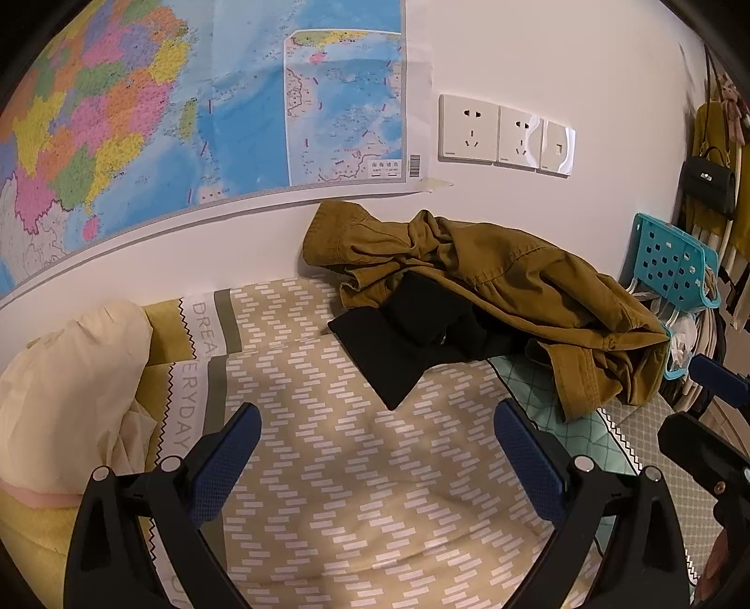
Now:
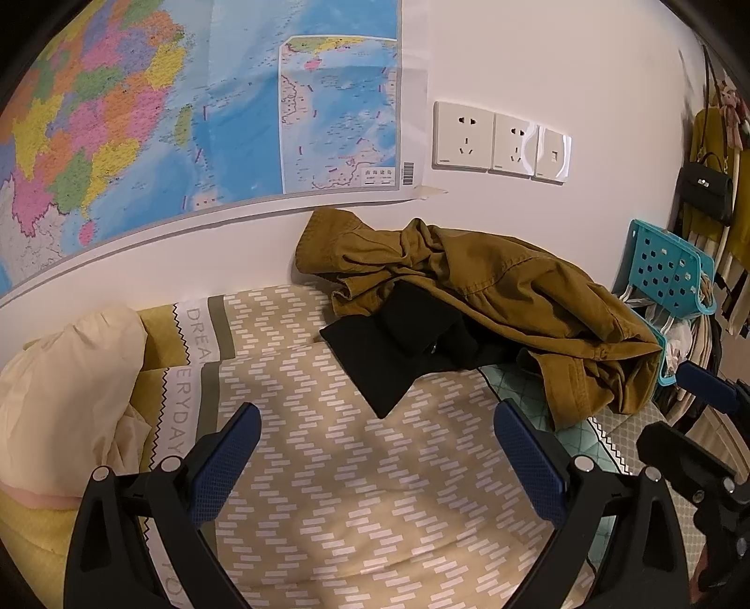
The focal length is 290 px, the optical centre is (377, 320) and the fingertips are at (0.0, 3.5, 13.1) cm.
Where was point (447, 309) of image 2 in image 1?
[456, 300]
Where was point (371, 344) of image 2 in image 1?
[380, 335]
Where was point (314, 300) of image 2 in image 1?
[321, 293]
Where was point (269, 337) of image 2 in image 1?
[276, 330]
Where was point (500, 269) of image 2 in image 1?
[509, 259]
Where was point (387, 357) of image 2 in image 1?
[396, 349]
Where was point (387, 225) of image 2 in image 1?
[394, 217]
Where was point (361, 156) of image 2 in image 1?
[367, 148]
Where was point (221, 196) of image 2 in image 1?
[227, 189]
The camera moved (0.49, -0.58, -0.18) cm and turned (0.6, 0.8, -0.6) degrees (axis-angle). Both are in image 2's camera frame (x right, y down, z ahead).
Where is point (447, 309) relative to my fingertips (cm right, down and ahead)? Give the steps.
Match in image 1: (456, 300)
Lens distortion: small
Corrected for the turn = (456, 300) rotated by (-0.6, -0.8, 0.6) degrees = (452, 304)
Parallax in x = 452 - 447 = 5 px, too small to triangulate
Depth ≈ 25.5 cm
Right of the camera ≈ 6.3 cm
Down from the camera ≈ -0.9 cm
Offset = (right, down, depth) - fingertips = (6.3, -0.9, 25.5) - (0.0, 3.5, 13.1) = (6.3, -4.4, 12.4) cm
Between the fingers? no
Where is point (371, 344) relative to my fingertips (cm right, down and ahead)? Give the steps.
Match in image 1: (380, 335)
Lens distortion: small
Corrected for the turn = (380, 335) rotated by (-0.6, -0.8, 0.6) degrees = (376, 338)
Parallax in y = 338 - 344 = -6 px, too small to triangulate
Depth ≈ 29.5 cm
Right of the camera = (x - centre x) × depth / focal length = (371 - 377) × 29.5 / 290 = -0.6 cm
Down from the camera = (y - centre y) × depth / focal length = (344 - 320) × 29.5 / 290 = 2.4 cm
Offset = (right, down, depth) - fingertips = (-0.6, 2.4, 29.5) - (0.0, 3.5, 13.1) = (-0.6, -1.1, 16.4) cm
Between the fingers? no
